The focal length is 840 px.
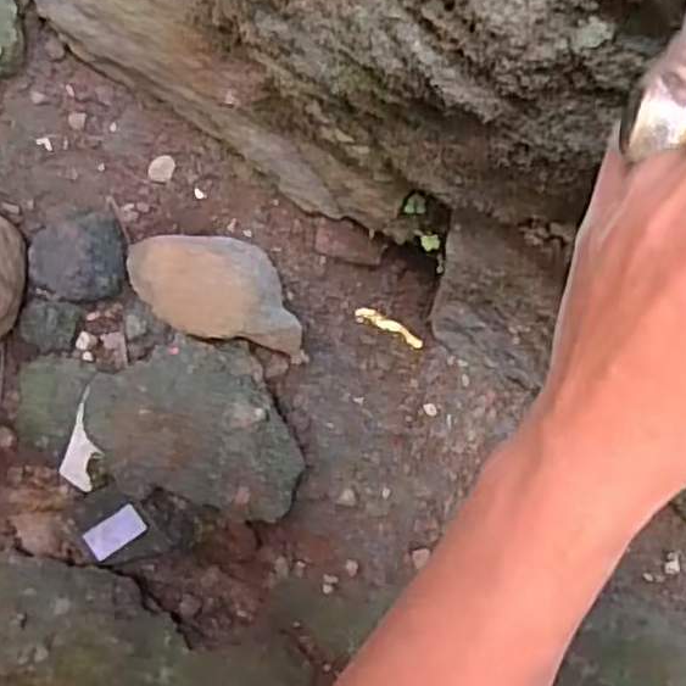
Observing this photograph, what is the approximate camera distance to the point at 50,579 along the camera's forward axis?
1.877 feet

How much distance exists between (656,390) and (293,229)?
430 millimetres

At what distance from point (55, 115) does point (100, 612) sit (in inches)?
15.33

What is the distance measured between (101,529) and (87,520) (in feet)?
0.04

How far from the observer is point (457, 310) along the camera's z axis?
595 mm

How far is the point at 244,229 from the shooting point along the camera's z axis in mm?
657

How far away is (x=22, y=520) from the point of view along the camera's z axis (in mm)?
612

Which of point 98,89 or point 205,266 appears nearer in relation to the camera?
point 205,266

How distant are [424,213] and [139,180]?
24.6 cm

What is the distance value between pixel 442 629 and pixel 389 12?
255 mm

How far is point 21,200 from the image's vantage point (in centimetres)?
64.8

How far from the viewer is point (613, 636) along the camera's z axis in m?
0.59

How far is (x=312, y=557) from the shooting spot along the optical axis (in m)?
0.61

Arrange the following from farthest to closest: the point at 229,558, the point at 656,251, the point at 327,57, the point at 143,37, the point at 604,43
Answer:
the point at 229,558 → the point at 143,37 → the point at 327,57 → the point at 604,43 → the point at 656,251

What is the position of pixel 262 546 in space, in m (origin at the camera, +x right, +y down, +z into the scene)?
(-0.061, 0.150, 0.612)

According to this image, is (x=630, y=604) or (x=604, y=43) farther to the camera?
(x=630, y=604)

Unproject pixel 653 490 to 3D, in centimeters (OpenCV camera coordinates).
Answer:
(9.5, 4.6, 26.6)

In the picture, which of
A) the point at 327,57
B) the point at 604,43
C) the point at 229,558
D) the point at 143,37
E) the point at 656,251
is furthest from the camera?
the point at 229,558

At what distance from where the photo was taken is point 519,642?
0.27 meters

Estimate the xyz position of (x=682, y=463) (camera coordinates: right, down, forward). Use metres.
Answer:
(0.102, 0.037, 0.261)

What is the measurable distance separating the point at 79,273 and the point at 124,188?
0.09 metres

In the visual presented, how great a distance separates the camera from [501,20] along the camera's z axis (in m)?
0.33

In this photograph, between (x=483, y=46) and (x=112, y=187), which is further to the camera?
(x=112, y=187)
